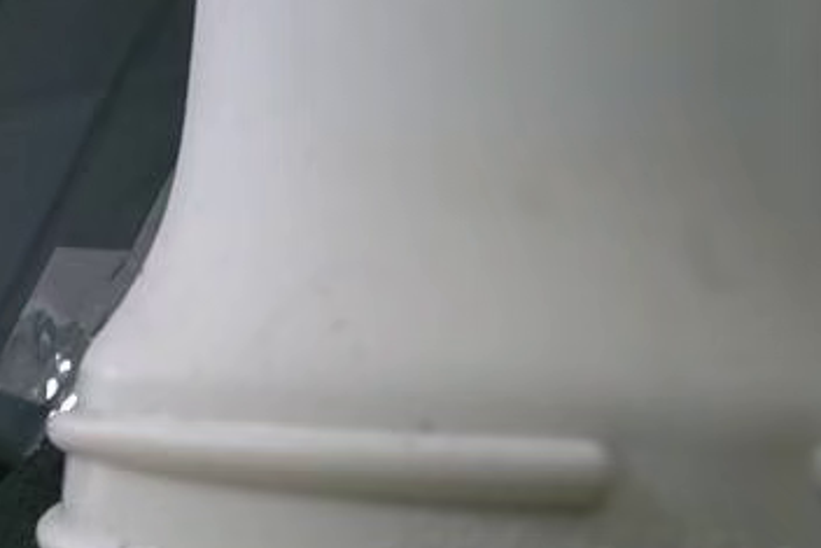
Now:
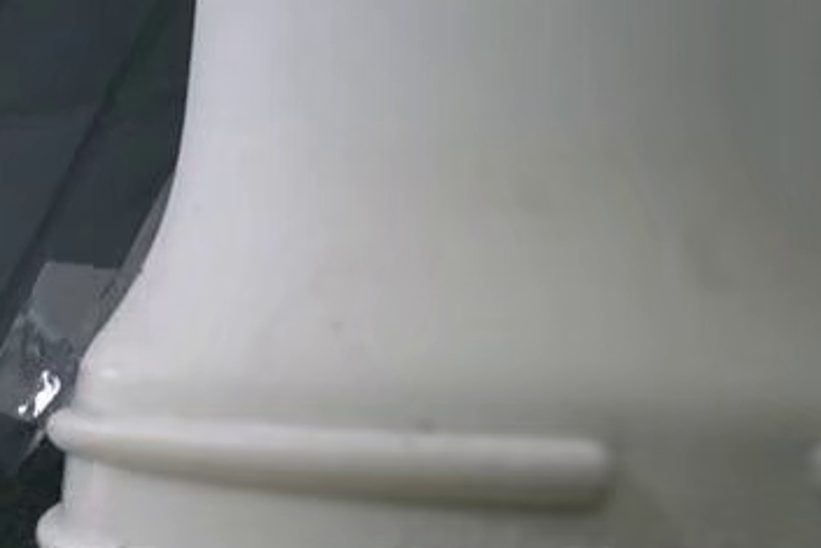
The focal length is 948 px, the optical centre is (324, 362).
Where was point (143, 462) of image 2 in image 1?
moved
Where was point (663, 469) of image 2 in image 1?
moved
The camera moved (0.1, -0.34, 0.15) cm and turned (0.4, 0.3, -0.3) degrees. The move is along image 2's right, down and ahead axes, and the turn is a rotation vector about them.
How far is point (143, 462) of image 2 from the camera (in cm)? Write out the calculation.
Same point in image 1: it moved, so can't triangulate
Depth ≈ 6.1 cm
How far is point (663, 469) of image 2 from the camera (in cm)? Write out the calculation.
Same point in image 1: it moved, so can't triangulate
Depth ≈ 5.8 cm
